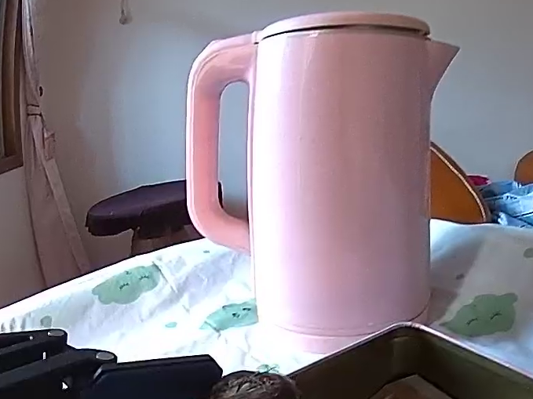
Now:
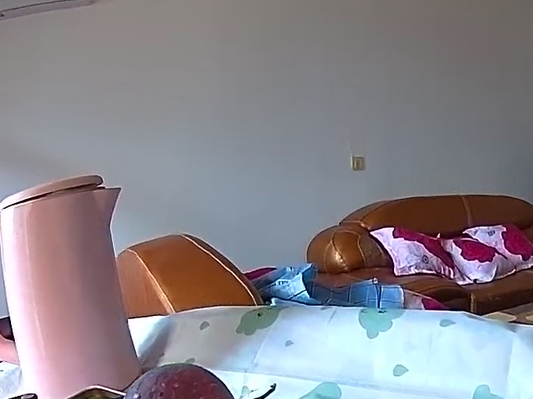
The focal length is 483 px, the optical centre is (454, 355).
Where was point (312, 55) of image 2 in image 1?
out of view
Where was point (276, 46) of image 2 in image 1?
out of view
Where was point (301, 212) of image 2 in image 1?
[516, 127]
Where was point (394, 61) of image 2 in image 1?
out of view
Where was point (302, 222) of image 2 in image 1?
[515, 137]
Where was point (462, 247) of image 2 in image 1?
out of view
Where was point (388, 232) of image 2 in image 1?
out of view
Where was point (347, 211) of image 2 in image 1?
out of view
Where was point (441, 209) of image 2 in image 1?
out of view
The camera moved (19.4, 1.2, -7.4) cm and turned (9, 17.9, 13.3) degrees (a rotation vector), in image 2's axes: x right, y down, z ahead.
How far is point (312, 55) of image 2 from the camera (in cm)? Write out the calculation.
Same point in image 1: out of view, so can't triangulate
Depth ≈ 241.4 cm
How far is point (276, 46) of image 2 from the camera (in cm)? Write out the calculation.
Same point in image 1: out of view, so can't triangulate
Depth ≈ 224.3 cm
